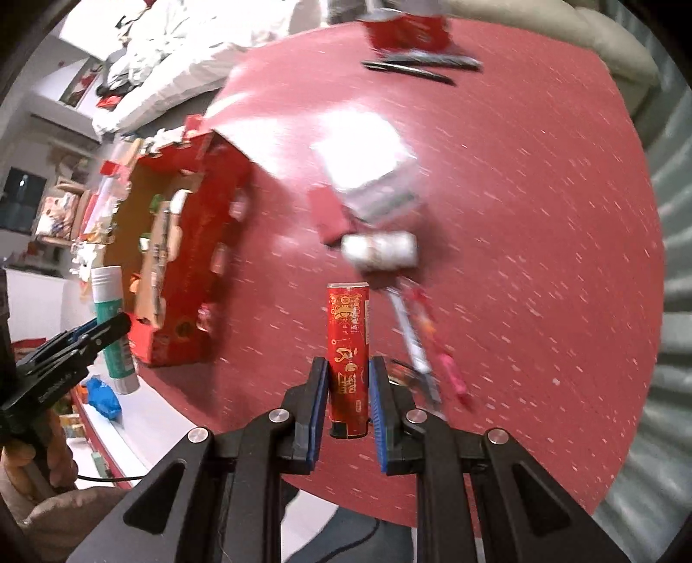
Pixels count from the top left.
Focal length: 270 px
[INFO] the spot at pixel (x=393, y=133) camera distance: 0.180 m
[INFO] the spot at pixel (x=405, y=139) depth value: 0.258 m
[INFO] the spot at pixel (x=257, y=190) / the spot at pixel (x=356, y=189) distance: 0.188 m
